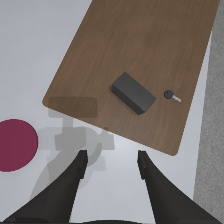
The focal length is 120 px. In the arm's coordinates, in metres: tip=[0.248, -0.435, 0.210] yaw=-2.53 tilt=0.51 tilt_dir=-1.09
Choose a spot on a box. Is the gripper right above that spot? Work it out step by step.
Box: pixel (133, 94)
Going straight down, the gripper lands at: (107, 140)
Gap right in the image ≈ 0.040 m
Gap up in the image ≈ 0.080 m
Image right, in the arm's axes = (cos(yaw), sin(yaw)) = (cos(-2.53), sin(-2.53)) = (-0.819, -0.574)
Image up, in the arm's axes = (-sin(yaw), cos(yaw)) = (0.574, -0.819)
Move = gap right * image right + gap up * image up = 0.040 * (-0.819, -0.574) + 0.080 * (0.574, -0.819) = (0.013, -0.088) m
Goal = tip + move = (0.248, -0.435) + (0.013, -0.088) = (0.261, -0.523) m
Distance to move = sqrt(0.013^2 + (-0.088)^2) = 0.089 m
Lined up (within 0.02 m)? 0.089 >= 0.02, so no
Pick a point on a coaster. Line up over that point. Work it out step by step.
Coaster: pixel (17, 144)
Going straight down, the gripper lands at: (107, 140)
Gap right in the image ≈ -0.162 m
Gap up in the image ≈ -0.008 m
Image right, in the arm's axes = (cos(yaw), sin(yaw)) = (cos(-2.53), sin(-2.53)) = (-0.819, -0.574)
Image up, in the arm's axes = (-sin(yaw), cos(yaw)) = (0.574, -0.819)
Move = gap right * image right + gap up * image up = -0.162 * (-0.819, -0.574) + (-0.008) * (0.574, -0.819) = (0.128, 0.100) m
Goal = tip + move = (0.248, -0.435) + (0.128, 0.100) = (0.376, -0.335) m
Distance to move = sqrt(0.128^2 + 0.100^2) = 0.162 m
Already lined up (within 0.02 m)? 0.162 >= 0.02, so no
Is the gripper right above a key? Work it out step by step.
Key: pixel (170, 95)
Going straight down, the gripper lands at: (107, 140)
Gap right in the image ≈ 0.130 m
Gap up in the image ≈ 0.091 m
Image right, in the arm's axes = (cos(yaw), sin(yaw)) = (cos(-2.53), sin(-2.53)) = (-0.819, -0.574)
Image up, in the arm's axes = (-sin(yaw), cos(yaw)) = (0.574, -0.819)
Move = gap right * image right + gap up * image up = 0.130 * (-0.819, -0.574) + 0.091 * (0.574, -0.819) = (-0.054, -0.149) m
Goal = tip + move = (0.248, -0.435) + (-0.054, -0.149) = (0.194, -0.584) m
Distance to move = sqrt((-0.054)^2 + (-0.149)^2) = 0.158 m
Lined up (within 0.02 m)? 0.158 >= 0.02, so no
